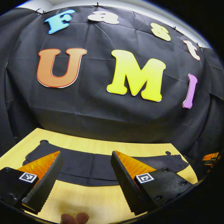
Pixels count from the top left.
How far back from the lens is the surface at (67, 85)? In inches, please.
19.3

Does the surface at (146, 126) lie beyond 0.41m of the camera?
Yep

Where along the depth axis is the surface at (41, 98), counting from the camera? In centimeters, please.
47.9

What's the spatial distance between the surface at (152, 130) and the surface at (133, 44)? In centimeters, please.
63.3

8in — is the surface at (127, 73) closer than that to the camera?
Nope

